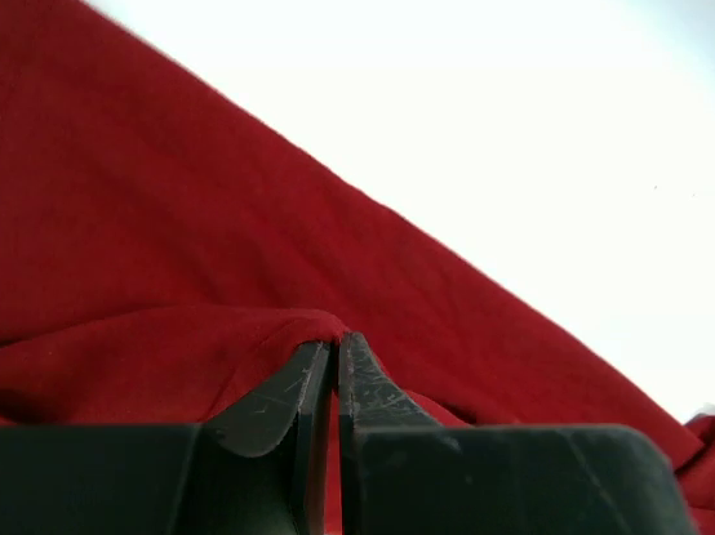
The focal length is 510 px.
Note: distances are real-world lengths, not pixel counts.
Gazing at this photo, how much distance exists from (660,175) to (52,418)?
0.38 m

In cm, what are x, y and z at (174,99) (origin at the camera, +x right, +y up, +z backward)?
(-6.9, 6.3, -19.2)

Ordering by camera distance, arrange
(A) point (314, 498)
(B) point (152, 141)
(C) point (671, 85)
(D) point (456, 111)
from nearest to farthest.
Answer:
(A) point (314, 498) < (B) point (152, 141) < (D) point (456, 111) < (C) point (671, 85)

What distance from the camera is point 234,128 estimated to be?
20.5 centimetres

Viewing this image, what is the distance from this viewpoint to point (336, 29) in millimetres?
229

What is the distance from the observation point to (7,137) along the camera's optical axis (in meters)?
0.17

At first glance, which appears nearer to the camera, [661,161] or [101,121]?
[101,121]

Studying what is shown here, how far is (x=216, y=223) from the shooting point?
202 mm

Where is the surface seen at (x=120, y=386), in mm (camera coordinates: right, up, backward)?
(-88, -44, -185)

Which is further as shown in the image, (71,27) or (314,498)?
(71,27)

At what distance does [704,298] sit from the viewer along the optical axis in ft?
1.28

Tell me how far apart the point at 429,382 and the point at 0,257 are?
199 mm

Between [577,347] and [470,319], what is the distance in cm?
9.5

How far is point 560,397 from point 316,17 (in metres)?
0.27

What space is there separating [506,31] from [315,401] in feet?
0.82

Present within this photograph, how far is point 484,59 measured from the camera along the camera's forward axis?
26.9 centimetres

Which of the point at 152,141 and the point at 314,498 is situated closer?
the point at 314,498

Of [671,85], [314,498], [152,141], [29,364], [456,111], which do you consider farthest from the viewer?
[671,85]

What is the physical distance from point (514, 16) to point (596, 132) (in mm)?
91

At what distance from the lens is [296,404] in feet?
0.29

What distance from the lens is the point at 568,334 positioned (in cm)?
32.2

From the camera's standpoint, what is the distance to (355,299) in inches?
9.62

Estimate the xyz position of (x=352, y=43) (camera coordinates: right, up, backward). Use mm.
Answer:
(-2, 103, -234)
